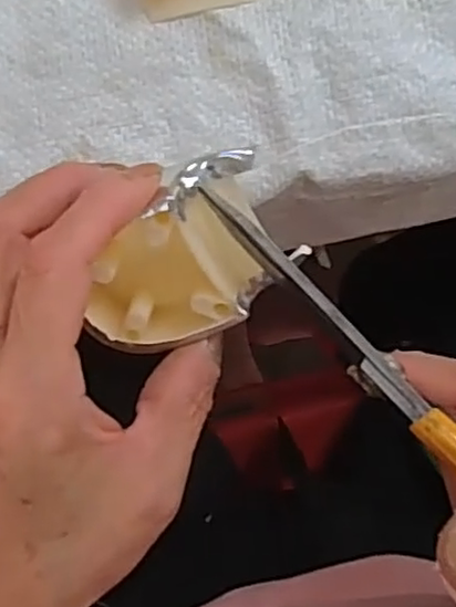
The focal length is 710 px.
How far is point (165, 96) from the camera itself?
10.75 inches

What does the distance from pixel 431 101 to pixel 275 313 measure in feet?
1.582

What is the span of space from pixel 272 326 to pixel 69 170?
0.562 m

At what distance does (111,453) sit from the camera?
20.1 cm

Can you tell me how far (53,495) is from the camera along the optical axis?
0.616 ft

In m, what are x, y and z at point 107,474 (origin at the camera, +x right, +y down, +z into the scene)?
(-0.034, 0.046, 0.200)

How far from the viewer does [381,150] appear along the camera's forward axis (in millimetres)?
277

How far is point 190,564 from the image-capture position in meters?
0.380

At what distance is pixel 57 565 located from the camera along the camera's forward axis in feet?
0.649

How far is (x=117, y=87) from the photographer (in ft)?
0.893

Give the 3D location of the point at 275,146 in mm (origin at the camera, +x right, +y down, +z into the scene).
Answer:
(18, -62, 276)

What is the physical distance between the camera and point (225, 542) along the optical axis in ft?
1.269

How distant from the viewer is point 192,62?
273mm

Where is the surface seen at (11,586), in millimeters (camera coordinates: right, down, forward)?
(-59, 75, 197)
